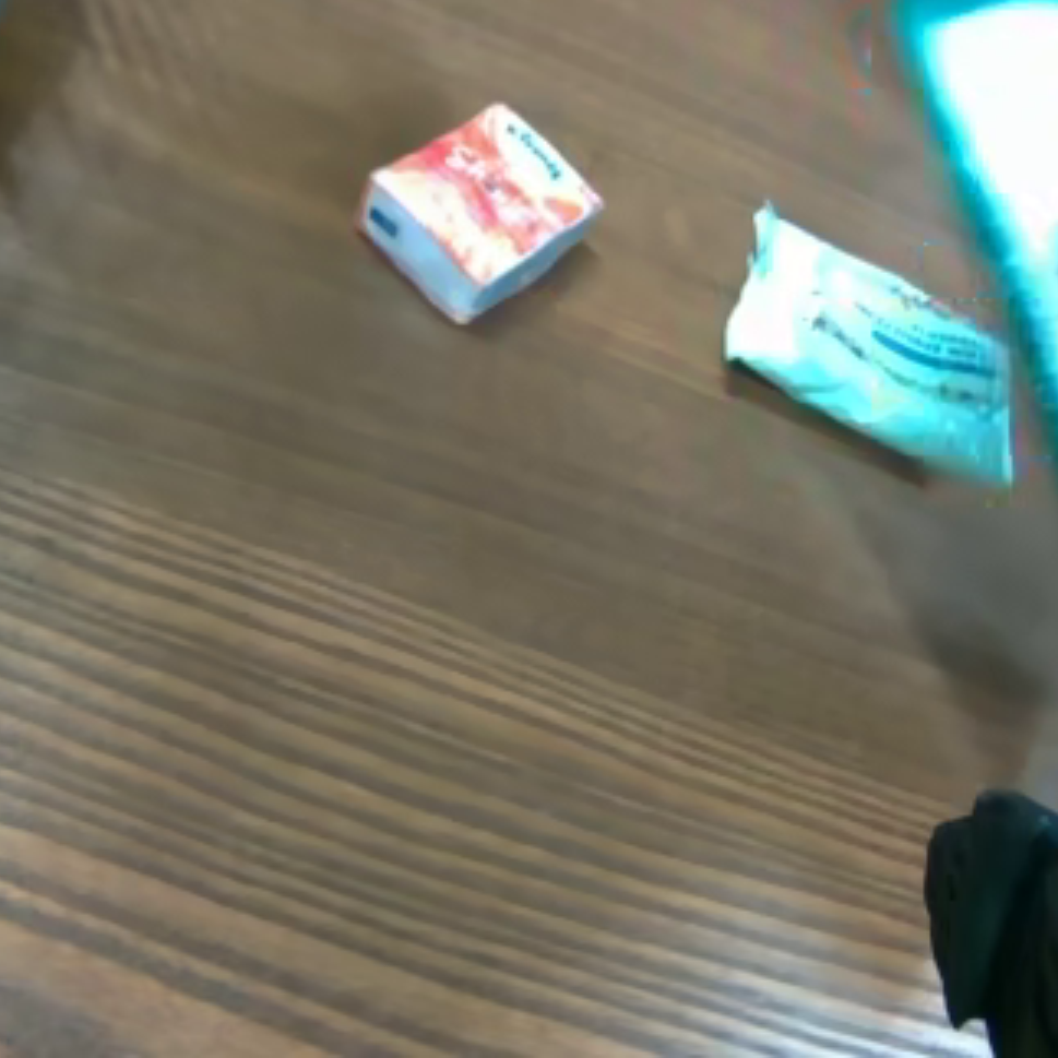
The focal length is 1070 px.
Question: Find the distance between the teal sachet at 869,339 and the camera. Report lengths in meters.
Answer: 0.395 m

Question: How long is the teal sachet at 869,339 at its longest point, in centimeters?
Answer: 12.0 cm

